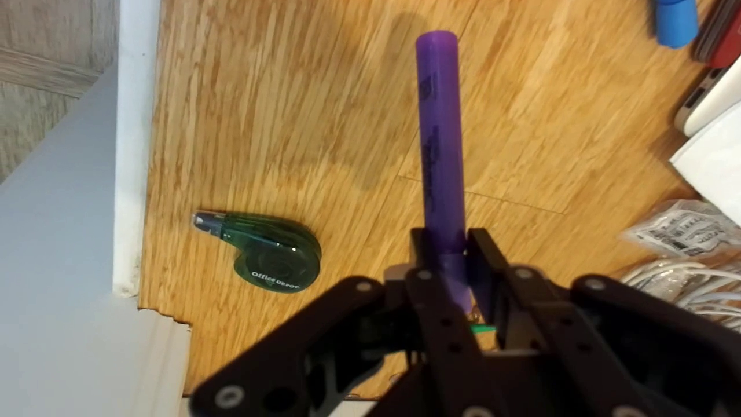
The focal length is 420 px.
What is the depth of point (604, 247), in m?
0.335
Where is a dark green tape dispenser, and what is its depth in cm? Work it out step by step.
Position in the image: (271, 252)
Edges: (249, 282), (261, 215)
Apparent size = √((261 − 249)² + (282 − 215)²) = 68 px
Real size ≈ 4.6 cm
Distance from the camera = focal length × real size ÷ apparent size = 420 × 4.6 ÷ 68 = 28.4 cm
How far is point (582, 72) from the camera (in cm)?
24.5
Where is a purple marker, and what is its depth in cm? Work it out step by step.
Position in the image: (442, 134)
Edges: (422, 173), (462, 171)
Apparent size = √((462 − 422)² + (173 − 171)²) = 40 px
Real size ≈ 1.6 cm
Distance from the camera = focal length × real size ÷ apparent size = 420 × 1.6 ÷ 40 = 16.8 cm
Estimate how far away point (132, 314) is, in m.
0.296
